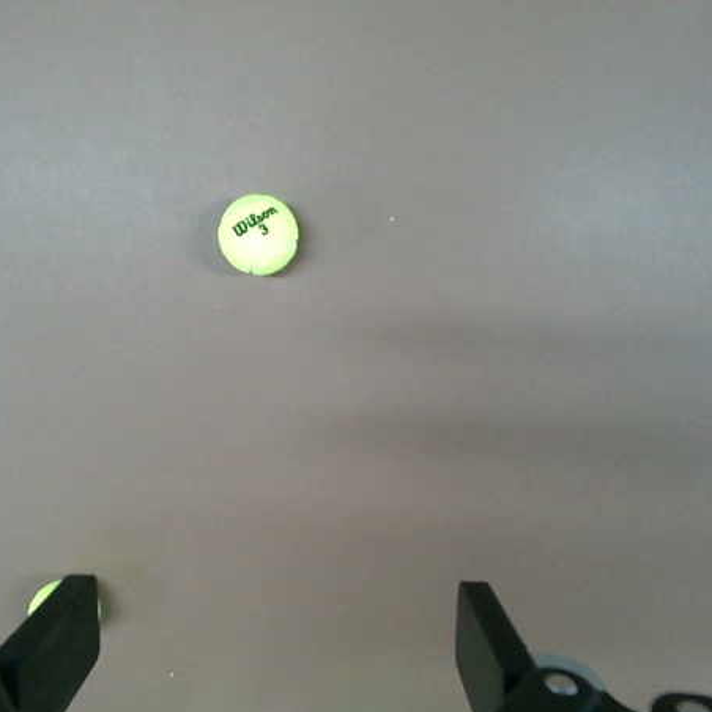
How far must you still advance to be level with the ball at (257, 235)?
about 356 mm

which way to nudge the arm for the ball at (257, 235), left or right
left

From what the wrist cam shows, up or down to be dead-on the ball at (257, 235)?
up

